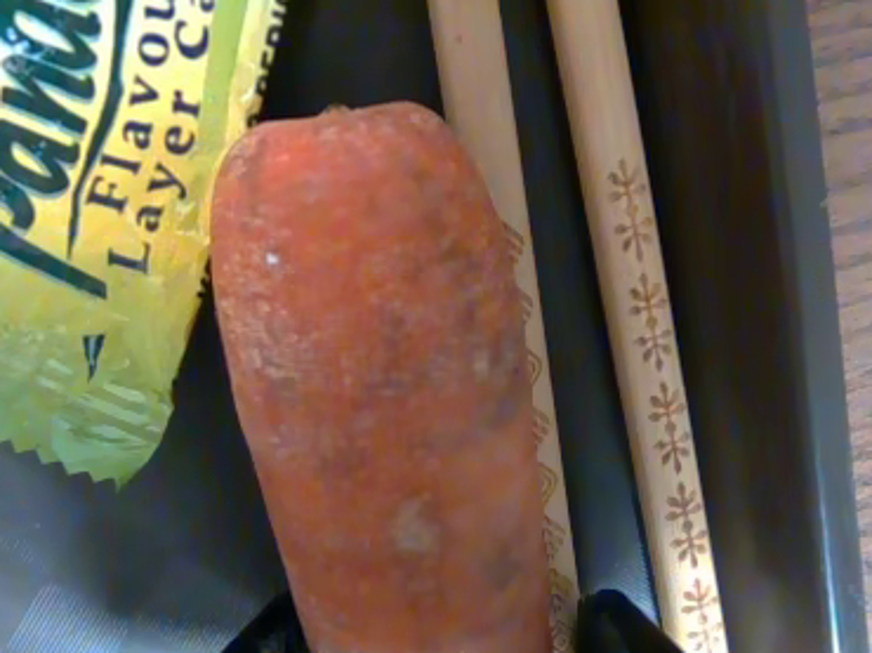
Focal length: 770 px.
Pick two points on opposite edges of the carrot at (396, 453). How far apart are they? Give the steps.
Actual size ≈ 2.5 cm
Edges: (259, 479), (531, 429)
Size in the image = √((531 − 259)² + (479 − 429)²) = 277 px
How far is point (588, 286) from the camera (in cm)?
9.1
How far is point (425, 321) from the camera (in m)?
0.063
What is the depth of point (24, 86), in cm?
7.7
